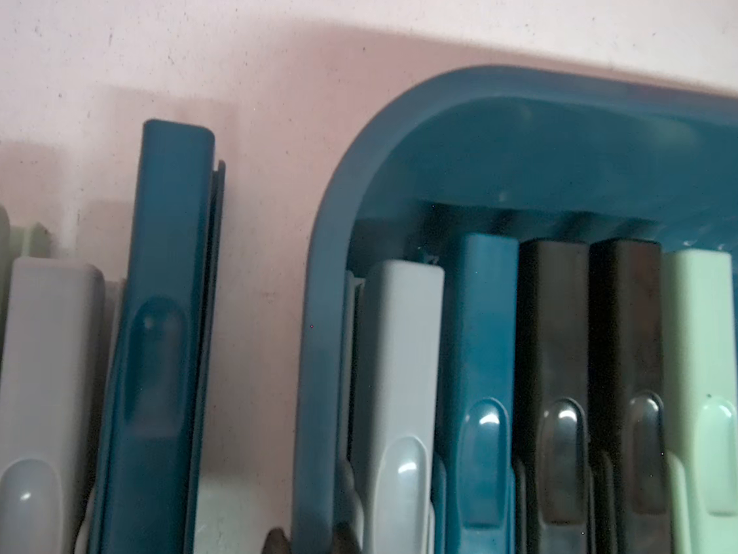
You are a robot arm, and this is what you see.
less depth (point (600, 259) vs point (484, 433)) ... point (484, 433)
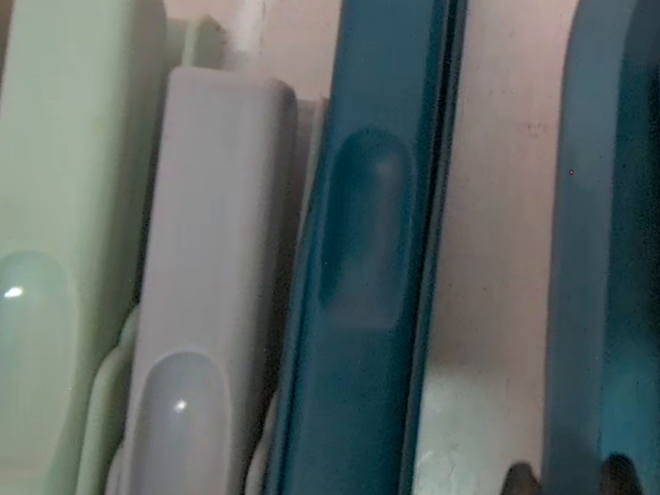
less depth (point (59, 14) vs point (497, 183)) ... point (59, 14)
